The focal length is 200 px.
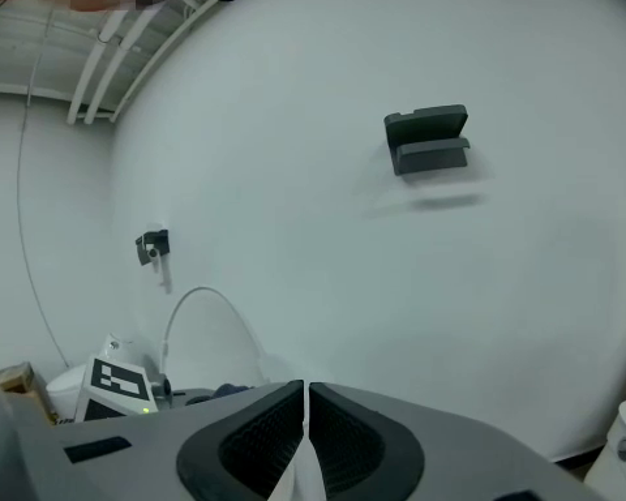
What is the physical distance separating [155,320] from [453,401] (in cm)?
139.5

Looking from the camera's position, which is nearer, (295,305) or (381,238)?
(381,238)

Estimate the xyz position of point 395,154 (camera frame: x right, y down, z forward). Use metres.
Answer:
(0.190, -0.228, 0.432)

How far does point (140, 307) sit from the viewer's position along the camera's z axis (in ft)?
3.251

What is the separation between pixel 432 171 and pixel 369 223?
7.42 inches

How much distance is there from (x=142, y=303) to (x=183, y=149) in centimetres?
92.8

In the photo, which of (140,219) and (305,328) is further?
(140,219)

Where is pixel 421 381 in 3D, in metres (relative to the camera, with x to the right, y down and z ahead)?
(0.284, 0.324, 0.394)

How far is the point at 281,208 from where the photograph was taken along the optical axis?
0.559 m

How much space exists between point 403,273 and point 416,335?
0.510ft

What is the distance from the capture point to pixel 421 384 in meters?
0.393

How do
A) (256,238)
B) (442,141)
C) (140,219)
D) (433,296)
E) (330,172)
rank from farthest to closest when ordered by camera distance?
(140,219) > (256,238) > (330,172) > (433,296) > (442,141)

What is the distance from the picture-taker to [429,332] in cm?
39.6

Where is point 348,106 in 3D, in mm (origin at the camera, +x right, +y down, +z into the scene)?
(94, -388, 480)

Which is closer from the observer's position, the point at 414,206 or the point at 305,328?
the point at 414,206

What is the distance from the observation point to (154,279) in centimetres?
87.8

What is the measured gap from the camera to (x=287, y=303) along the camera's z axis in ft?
1.808

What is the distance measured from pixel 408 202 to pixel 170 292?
103.4 cm

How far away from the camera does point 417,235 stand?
41.7 centimetres

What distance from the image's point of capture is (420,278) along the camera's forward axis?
41.1 centimetres

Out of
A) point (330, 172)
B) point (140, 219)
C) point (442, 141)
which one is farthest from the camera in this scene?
point (140, 219)

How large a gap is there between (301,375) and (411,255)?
471 mm

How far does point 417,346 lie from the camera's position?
1.325 feet
